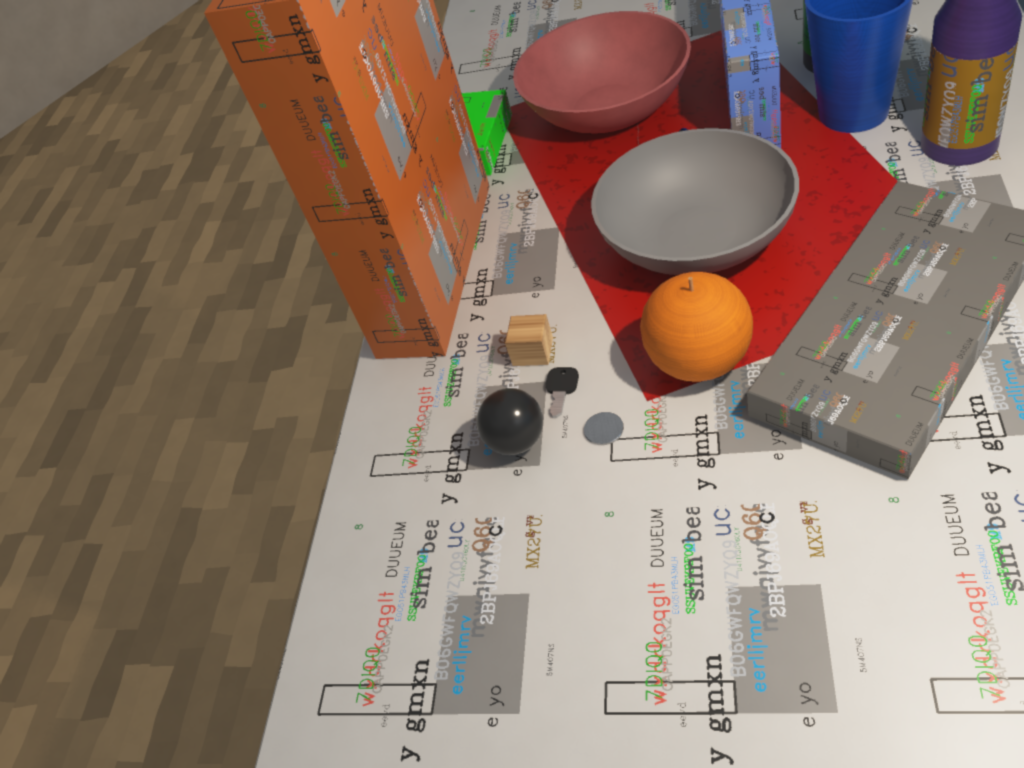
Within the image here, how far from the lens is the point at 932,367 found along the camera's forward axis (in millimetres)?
557

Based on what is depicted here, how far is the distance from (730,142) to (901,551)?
0.344 metres

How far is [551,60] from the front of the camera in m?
0.862

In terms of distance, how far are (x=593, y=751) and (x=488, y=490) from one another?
0.178 metres

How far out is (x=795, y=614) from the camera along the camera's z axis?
1.658ft

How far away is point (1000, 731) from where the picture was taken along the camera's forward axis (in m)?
0.446

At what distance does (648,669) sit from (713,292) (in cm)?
22.7

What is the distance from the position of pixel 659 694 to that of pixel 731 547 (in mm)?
95

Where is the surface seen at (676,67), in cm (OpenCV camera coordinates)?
(14.0, -27.0, 81.6)

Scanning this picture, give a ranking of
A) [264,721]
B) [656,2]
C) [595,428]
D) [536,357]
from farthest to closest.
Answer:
[264,721]
[656,2]
[536,357]
[595,428]

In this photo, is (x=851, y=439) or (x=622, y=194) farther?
(x=622, y=194)

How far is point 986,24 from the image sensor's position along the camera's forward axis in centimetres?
61.8

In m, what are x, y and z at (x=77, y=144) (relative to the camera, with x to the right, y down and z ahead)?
(-1.327, -0.732, 2.918)

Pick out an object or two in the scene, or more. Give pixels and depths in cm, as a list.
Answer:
- bowl [603,70]: 86.9 cm
- ball [509,421]: 58.7 cm

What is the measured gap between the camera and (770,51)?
27.47 inches

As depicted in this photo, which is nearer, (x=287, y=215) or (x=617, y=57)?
(x=617, y=57)

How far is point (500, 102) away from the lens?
2.758 ft

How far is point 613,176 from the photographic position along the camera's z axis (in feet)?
2.371
